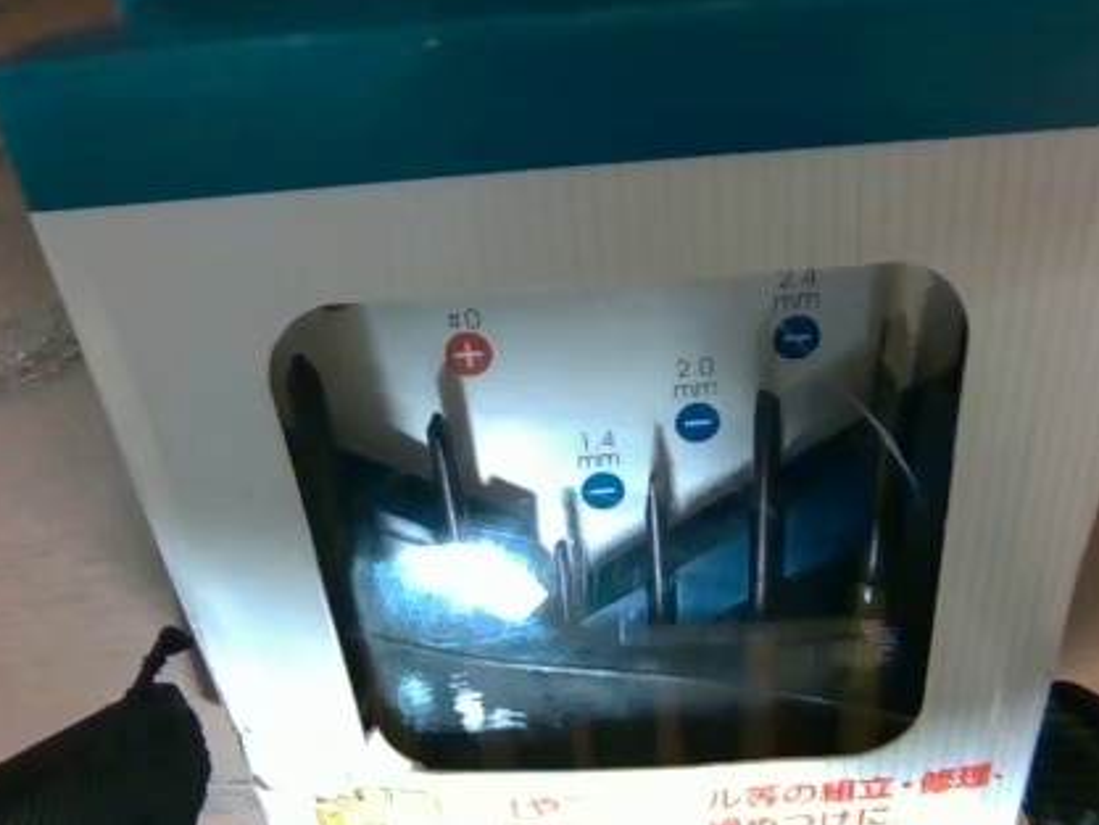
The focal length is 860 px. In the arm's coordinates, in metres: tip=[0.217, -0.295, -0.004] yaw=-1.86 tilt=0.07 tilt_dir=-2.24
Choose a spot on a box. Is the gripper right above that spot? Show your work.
Box: pixel (673, 718)
Going straight down, the gripper lands at: (601, 755)
Offset right in the image ≈ 0.006 m
Offset up in the image ≈ 0.016 m
Image right, in the arm's axes = (cos(yaw), sin(yaw)) = (cos(-1.86), sin(-1.86)) = (-0.285, -0.958)
Image up, in the arm's axes = (-sin(yaw), cos(yaw)) = (0.958, -0.285)
Move = offset right × image right + offset up × image up = 0.006 × (-0.285, -0.958) + 0.016 × (0.958, -0.285) = (0.014, -0.010) m
Goal = tip + move = (0.217, -0.295) + (0.014, -0.010) = (0.231, -0.305) m
Distance to move = √(0.014² + (-0.010)²) = 0.017 m
Lined up (within 0.02 m)? 0.017 < 0.02, so yes
